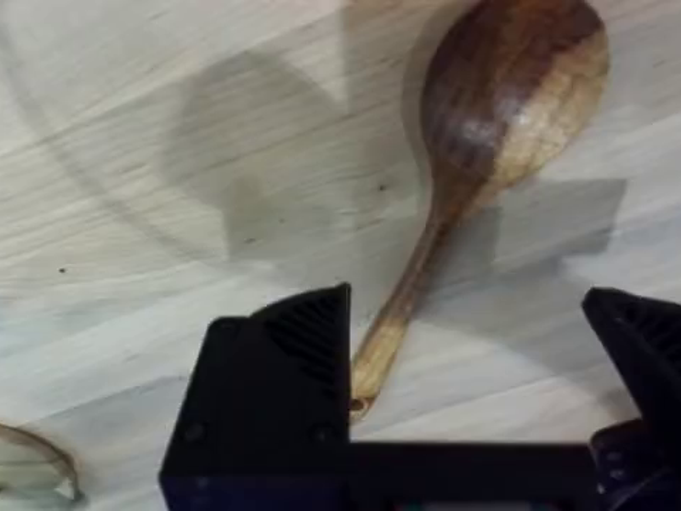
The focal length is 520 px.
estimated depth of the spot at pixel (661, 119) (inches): 8.8
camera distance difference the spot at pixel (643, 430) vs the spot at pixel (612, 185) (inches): 3.4
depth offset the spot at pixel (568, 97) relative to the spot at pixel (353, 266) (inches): -2.1
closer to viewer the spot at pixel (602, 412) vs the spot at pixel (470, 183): spot at pixel (470, 183)
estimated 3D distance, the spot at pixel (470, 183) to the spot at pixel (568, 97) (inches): 2.0
